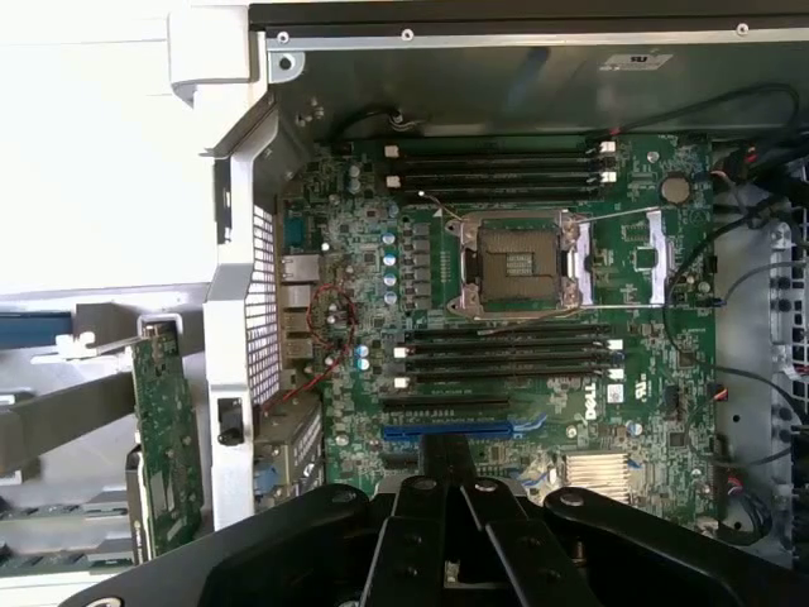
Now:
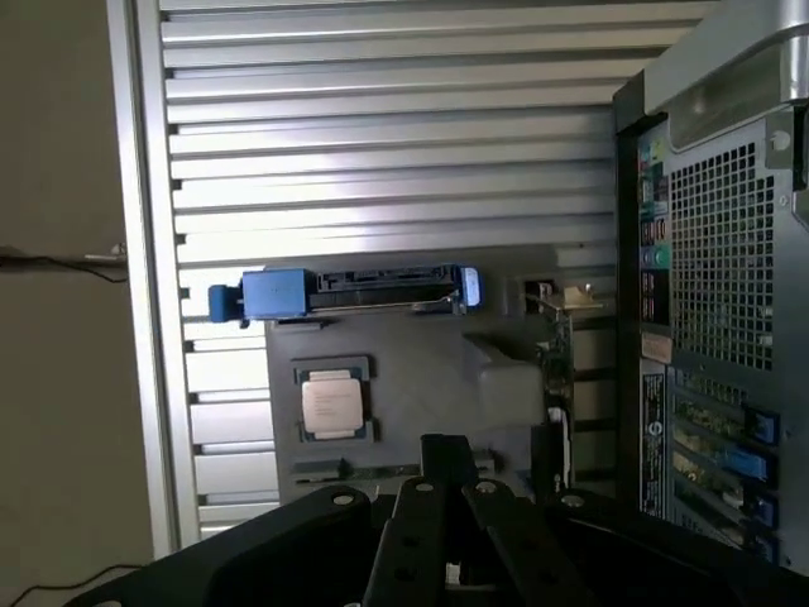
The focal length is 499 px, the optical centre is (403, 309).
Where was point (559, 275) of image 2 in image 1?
hidden
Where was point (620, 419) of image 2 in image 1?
hidden
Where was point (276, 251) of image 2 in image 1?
out of view
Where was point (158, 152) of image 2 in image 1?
out of view
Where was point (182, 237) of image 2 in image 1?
out of view
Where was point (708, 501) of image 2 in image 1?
hidden
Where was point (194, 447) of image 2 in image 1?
out of view
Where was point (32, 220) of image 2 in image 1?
out of view
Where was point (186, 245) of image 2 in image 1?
out of view
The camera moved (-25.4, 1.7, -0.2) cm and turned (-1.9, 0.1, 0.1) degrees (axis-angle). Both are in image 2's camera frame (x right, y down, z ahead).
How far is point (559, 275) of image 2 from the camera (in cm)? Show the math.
Same point in image 1: hidden, so can't triangulate
Depth ≈ 37.6 cm
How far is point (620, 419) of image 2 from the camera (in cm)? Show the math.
Same point in image 1: hidden, so can't triangulate
Depth ≈ 36.8 cm
